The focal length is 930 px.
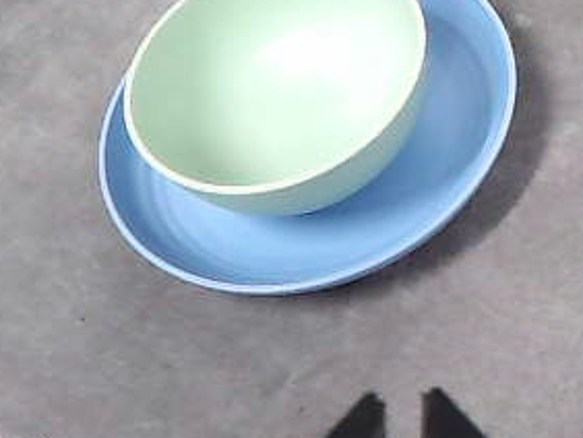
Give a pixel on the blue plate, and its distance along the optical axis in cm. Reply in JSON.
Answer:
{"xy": [464, 100], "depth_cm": 42.5}

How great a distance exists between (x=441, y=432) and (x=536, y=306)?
0.272m

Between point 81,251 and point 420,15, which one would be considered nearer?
point 420,15

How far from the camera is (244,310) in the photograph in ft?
1.348

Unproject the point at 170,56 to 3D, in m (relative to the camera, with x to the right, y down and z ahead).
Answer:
(-0.055, -0.075, 0.435)

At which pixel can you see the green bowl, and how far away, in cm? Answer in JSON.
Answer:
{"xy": [273, 79], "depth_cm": 45.4}

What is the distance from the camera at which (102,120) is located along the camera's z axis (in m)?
0.502

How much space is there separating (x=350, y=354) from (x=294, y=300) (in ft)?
0.125

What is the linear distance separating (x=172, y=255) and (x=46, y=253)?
83mm

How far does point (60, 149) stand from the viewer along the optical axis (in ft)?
1.637

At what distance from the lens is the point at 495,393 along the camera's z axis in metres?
0.353

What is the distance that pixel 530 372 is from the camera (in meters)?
0.352

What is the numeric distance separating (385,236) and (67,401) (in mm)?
153

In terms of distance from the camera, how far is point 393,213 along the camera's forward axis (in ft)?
1.328

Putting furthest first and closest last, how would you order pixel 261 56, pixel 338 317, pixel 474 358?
pixel 261 56
pixel 338 317
pixel 474 358

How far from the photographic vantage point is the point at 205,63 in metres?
0.445

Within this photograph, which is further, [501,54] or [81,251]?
[81,251]

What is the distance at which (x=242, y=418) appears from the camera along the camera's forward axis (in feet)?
1.258

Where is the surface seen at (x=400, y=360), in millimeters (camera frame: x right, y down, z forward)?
(44, 57, 373)
